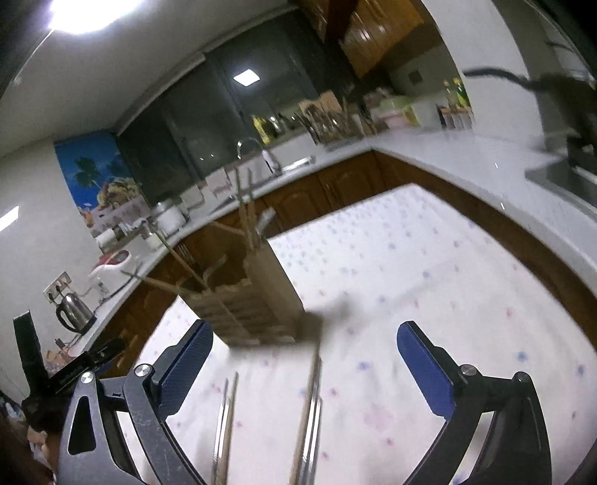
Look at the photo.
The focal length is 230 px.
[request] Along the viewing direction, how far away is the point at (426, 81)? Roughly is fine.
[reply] About 96 cm.
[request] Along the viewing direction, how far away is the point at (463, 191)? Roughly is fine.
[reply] About 39 cm.
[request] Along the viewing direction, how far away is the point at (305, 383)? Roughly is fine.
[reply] About 24 cm.
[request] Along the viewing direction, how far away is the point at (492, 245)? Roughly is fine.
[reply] About 25 cm.
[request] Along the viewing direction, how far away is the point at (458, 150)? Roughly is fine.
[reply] About 50 cm.
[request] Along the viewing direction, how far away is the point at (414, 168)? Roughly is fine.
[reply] About 65 cm.
